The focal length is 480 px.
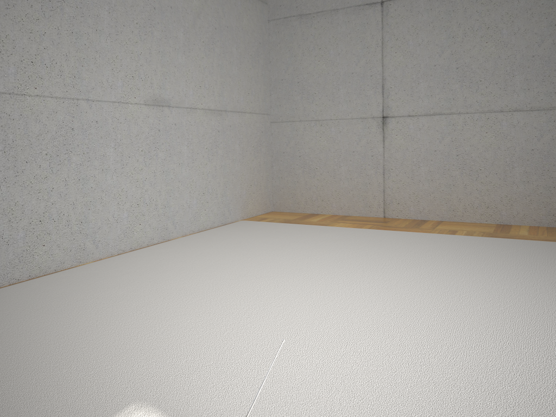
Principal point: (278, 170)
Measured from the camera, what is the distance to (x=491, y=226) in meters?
4.56

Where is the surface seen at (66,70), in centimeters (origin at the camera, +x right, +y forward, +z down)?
(-147, 333, -69)

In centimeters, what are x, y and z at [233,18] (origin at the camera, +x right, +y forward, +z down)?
(-48, 512, -162)

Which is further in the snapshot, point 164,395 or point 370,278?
point 370,278

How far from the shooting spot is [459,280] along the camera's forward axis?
113 inches

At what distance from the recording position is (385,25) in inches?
201

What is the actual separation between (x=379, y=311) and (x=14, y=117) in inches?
97.2

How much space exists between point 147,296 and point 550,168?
3.77 m

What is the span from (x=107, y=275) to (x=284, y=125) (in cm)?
311

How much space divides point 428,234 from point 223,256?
1866 mm

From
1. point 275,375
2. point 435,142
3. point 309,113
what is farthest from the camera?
point 309,113

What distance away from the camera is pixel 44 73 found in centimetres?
319

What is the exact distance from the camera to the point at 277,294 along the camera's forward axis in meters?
2.68

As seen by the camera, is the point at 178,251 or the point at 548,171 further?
the point at 548,171

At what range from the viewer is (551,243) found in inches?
149

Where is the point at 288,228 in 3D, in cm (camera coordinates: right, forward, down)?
(10, 472, 57)

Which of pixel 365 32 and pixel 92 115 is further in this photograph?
pixel 365 32

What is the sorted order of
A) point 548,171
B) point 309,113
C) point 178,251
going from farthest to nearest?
point 309,113 > point 548,171 > point 178,251

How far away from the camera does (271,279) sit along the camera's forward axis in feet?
9.72

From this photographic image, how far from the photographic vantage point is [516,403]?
1.53 metres

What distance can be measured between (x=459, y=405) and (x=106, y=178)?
9.56 feet

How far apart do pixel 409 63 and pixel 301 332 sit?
11.9 feet

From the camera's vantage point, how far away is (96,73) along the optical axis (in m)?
3.56
